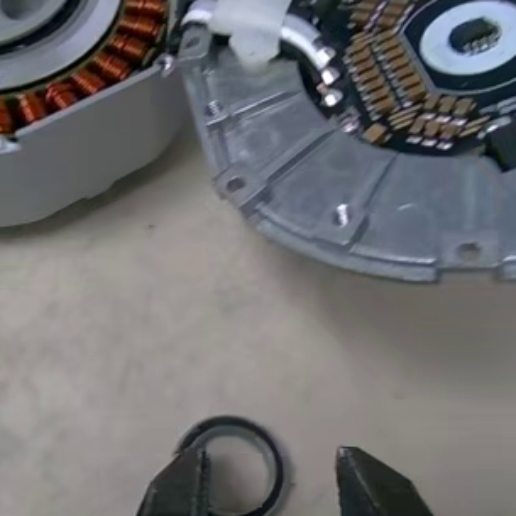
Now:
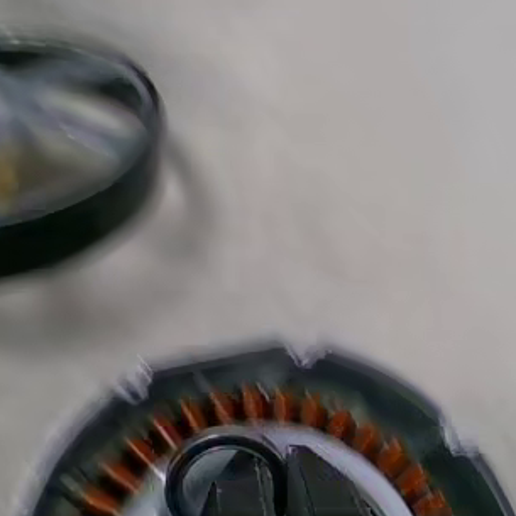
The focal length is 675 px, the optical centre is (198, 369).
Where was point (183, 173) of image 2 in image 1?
out of view
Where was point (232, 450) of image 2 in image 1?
on the gripper
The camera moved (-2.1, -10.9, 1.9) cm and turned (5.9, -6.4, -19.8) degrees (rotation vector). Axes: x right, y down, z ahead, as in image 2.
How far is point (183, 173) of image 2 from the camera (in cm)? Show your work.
Match in image 1: out of view, so can't triangulate
Depth ≈ 17.8 cm
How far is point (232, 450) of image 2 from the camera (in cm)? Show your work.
Match in image 1: it moves with the camera, so can't triangulate
Depth ≈ 10.2 cm
